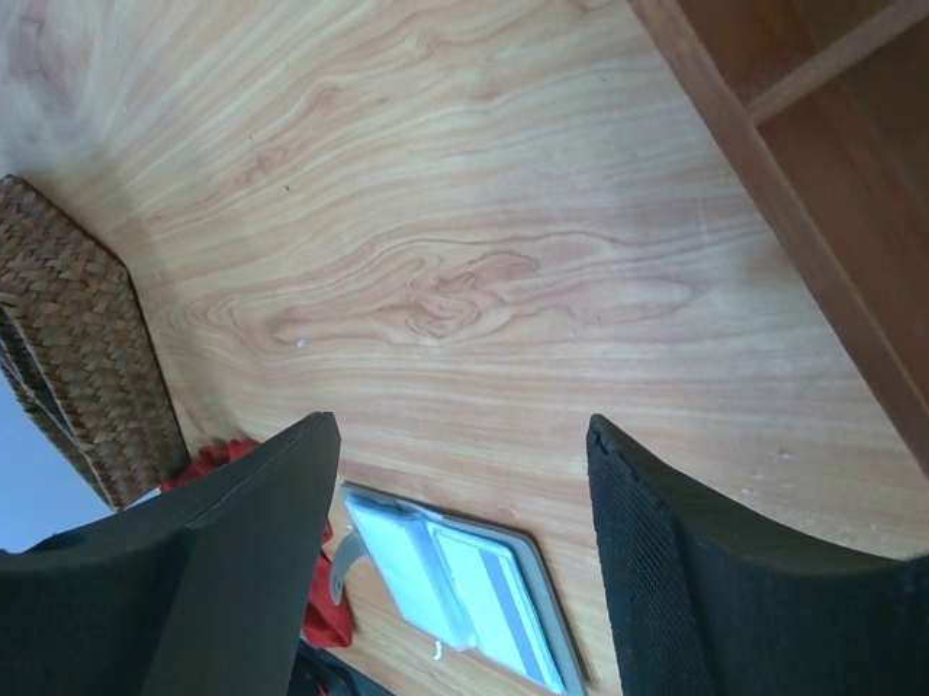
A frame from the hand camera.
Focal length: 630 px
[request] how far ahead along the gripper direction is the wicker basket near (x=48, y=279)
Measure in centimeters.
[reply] Approximately 23.7 cm
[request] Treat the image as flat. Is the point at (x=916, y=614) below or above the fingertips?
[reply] Below
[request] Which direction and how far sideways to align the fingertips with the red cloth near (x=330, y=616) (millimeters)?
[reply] Left: 116 mm
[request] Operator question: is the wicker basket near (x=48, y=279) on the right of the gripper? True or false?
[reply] False
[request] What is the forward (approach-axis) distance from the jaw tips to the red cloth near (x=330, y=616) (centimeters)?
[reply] Approximately 7.6 cm
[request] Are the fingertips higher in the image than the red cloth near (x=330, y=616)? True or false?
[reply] True
